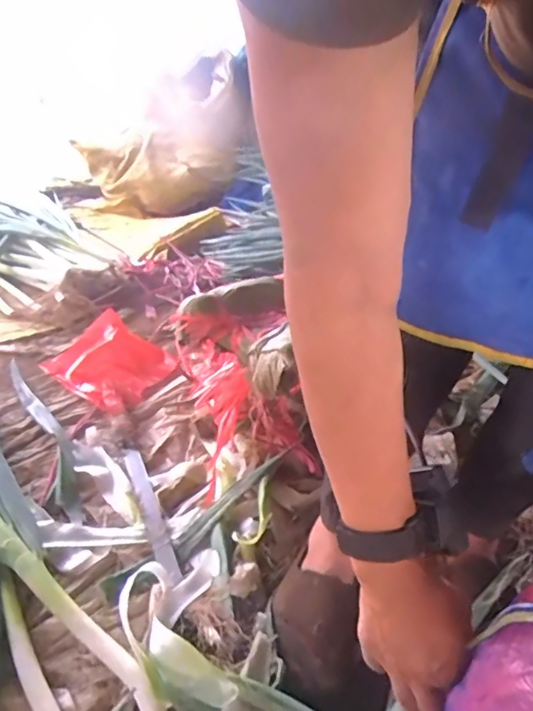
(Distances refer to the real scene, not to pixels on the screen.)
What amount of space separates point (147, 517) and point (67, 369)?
409mm

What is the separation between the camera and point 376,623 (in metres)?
0.39

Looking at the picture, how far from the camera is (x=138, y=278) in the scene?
131.2 centimetres

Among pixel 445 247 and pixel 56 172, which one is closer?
pixel 445 247

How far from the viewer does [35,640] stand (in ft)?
1.98

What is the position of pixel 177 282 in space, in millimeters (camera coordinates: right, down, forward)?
(-238, -195, 1360)

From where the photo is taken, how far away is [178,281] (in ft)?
4.47

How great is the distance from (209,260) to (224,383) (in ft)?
2.47

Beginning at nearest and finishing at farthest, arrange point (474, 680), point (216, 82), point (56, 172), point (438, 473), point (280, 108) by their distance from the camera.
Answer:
point (280, 108)
point (474, 680)
point (438, 473)
point (216, 82)
point (56, 172)

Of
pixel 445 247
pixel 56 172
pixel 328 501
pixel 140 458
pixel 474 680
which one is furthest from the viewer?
pixel 56 172

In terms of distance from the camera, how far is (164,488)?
2.538ft

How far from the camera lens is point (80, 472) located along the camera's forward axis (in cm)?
81.0

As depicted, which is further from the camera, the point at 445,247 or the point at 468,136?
the point at 445,247

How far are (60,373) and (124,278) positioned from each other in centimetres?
36.8

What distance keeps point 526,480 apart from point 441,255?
286 mm

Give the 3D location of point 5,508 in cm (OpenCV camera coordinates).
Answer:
(-36.9, 21.6, 72.0)

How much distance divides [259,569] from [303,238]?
51.0 centimetres

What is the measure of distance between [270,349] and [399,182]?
16.53 inches

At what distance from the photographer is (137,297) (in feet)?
4.17

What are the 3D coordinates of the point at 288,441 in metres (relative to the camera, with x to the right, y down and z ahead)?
(0.033, 0.131, 0.772)

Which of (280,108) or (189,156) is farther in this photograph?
(189,156)

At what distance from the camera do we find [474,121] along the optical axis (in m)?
0.39

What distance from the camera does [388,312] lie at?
0.33 metres
